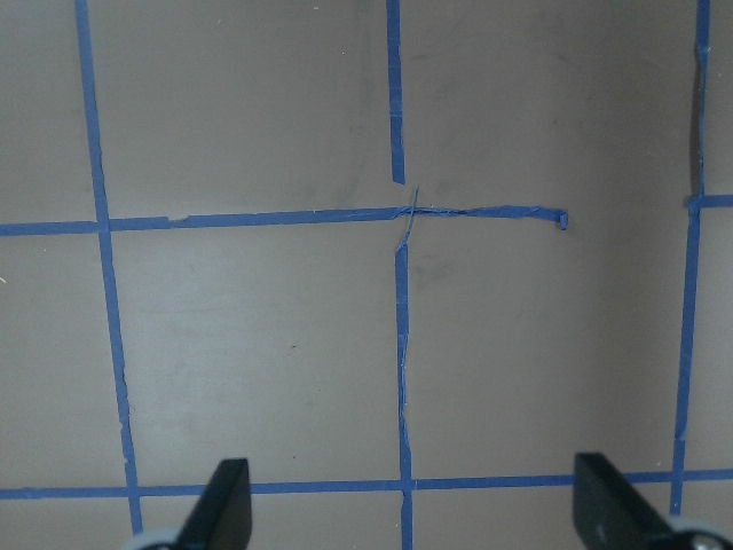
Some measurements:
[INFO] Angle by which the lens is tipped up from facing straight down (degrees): 9 degrees
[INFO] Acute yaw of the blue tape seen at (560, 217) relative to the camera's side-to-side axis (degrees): 0 degrees
